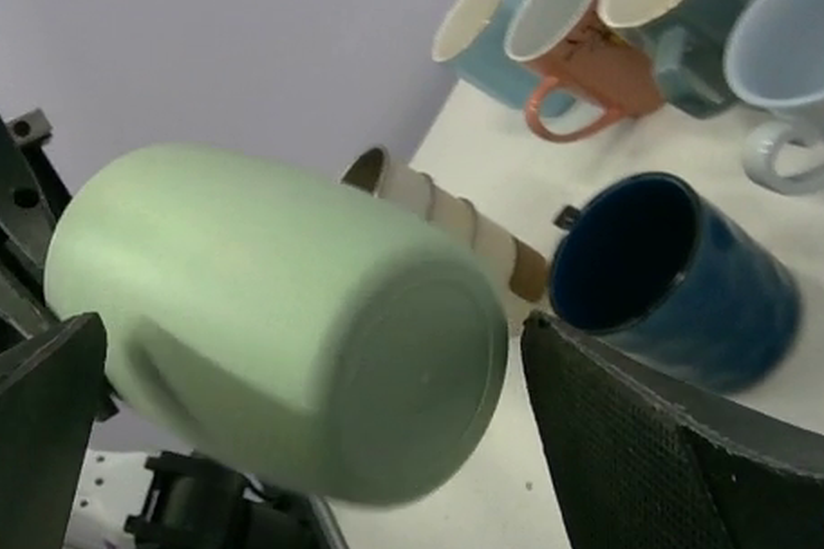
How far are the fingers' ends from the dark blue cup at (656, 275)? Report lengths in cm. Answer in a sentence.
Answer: Distance from the claw tips to the dark blue cup at (656, 275) is estimated at 29.2 cm.
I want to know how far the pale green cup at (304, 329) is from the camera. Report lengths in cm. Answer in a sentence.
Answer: The camera is separated from the pale green cup at (304, 329) by 12.2 cm.
